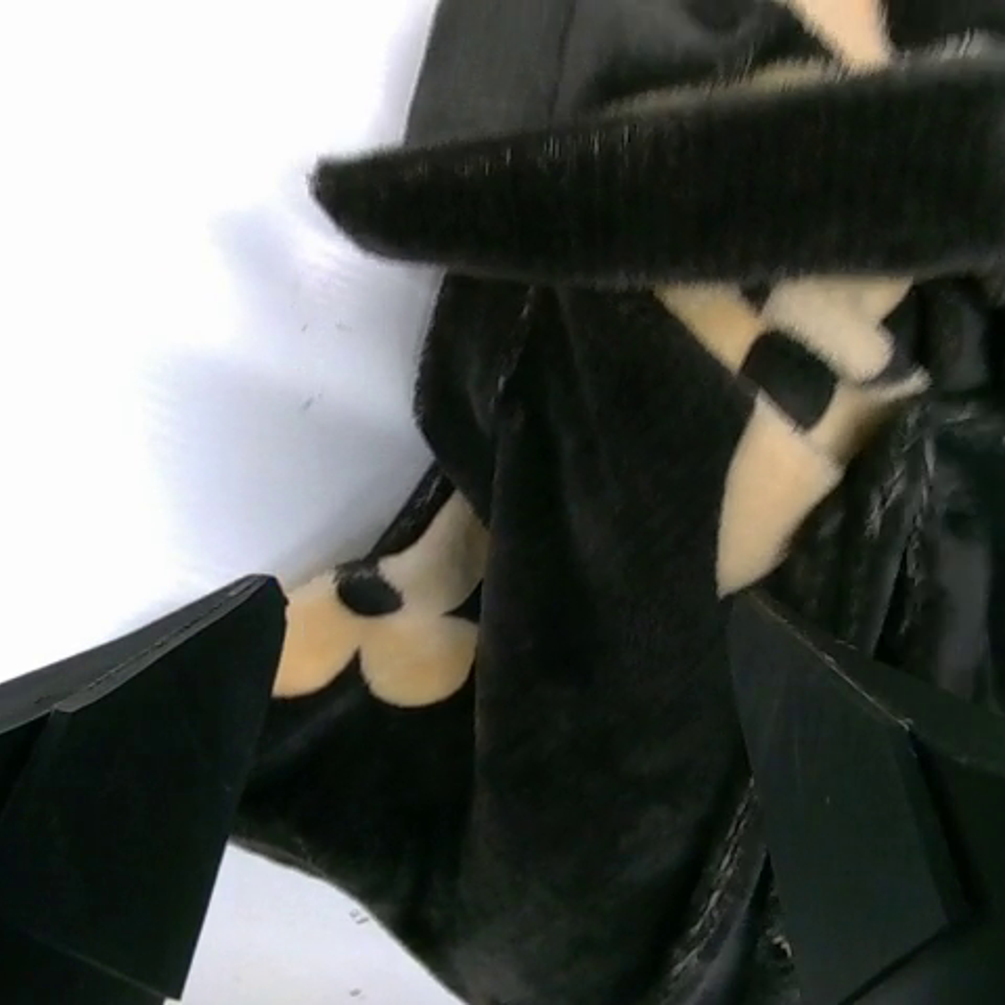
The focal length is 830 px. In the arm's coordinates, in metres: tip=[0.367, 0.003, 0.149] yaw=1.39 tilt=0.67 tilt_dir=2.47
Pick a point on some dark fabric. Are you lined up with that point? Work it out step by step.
Dark fabric: at (547, 821)
Spot straight below the gripper: (376, 447)
Gap right in the image ≈ 0.031 m
Gap up in the image ≈ -0.097 m
Image right, in the arm's axes = (cos(yaw), sin(yaw)) = (cos(1.39), sin(1.39)) = (0.180, 0.984)
Image up, in the arm's axes = (-sin(yaw), cos(yaw)) = (-0.984, 0.180)
Move = gap right * image right + gap up * image up = 0.031 * (0.180, 0.984) + (-0.097) * (-0.984, 0.180) = (0.101, 0.013) m
New position = tip + move = (0.367, 0.003) + (0.101, 0.013) = (0.468, 0.016) m
Length of the move = sqrt(0.101^2 + 0.013^2) = 0.102 m
Lined up (within 0.02 m)? 0.102 >= 0.02, so no
